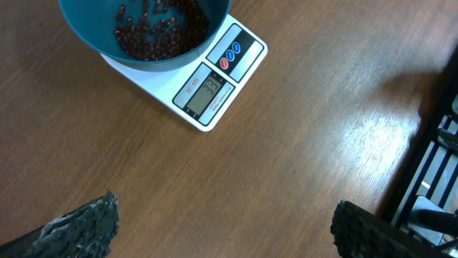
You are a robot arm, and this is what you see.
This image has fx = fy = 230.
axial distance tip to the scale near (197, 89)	22.3 centimetres
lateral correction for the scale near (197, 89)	left
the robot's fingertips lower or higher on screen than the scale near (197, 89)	lower
